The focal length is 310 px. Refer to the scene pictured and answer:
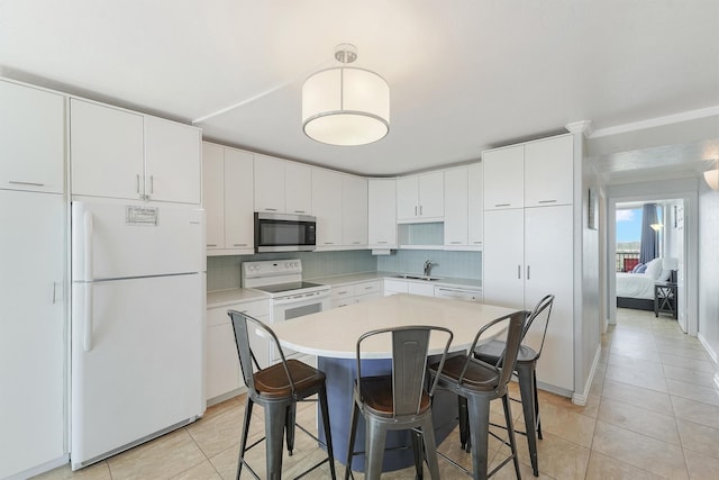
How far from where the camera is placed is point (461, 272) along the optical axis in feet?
14.3

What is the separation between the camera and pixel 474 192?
3.86 meters

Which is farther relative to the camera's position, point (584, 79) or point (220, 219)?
point (220, 219)

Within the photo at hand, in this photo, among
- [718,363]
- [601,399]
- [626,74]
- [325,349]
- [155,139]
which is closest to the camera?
[325,349]

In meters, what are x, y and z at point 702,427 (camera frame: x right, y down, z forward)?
(2.62, 1.43, 2.36)

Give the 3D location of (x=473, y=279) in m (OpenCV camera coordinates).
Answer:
(1.54, 0.53, 4.20)

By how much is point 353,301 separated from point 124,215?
2681 millimetres

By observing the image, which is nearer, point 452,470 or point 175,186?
point 452,470

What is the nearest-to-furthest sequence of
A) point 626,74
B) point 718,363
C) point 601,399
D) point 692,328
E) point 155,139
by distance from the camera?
1. point 626,74
2. point 155,139
3. point 601,399
4. point 718,363
5. point 692,328

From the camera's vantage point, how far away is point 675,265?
249 inches

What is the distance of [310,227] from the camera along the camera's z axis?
3.86 meters

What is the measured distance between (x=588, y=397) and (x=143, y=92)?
4.38 metres

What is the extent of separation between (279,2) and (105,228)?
1765 millimetres

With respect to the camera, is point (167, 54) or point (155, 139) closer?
point (167, 54)

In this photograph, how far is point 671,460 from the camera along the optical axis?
2.02m

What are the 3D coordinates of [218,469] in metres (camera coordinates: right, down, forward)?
(-0.90, 1.46, 1.98)

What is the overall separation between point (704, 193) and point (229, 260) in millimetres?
6053

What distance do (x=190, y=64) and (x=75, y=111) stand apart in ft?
3.02

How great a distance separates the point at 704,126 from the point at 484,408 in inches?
111

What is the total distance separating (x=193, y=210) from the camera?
244 cm

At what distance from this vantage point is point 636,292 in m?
6.35

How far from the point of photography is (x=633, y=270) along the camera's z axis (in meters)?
8.50

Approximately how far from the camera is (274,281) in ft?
12.3
